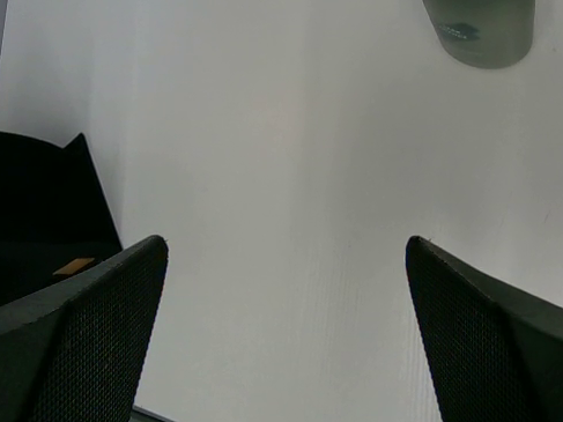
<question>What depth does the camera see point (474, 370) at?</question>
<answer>9.6 centimetres</answer>
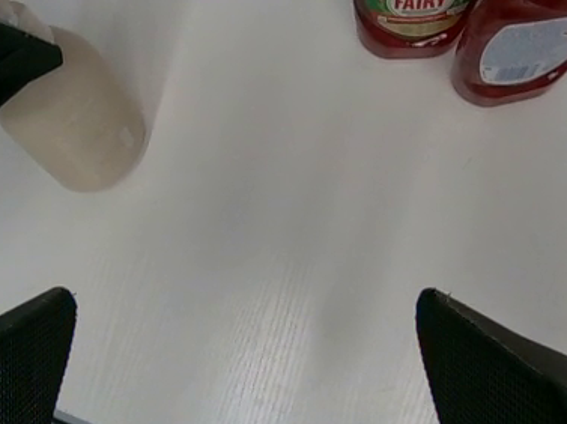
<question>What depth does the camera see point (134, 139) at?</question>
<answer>49.6 centimetres</answer>
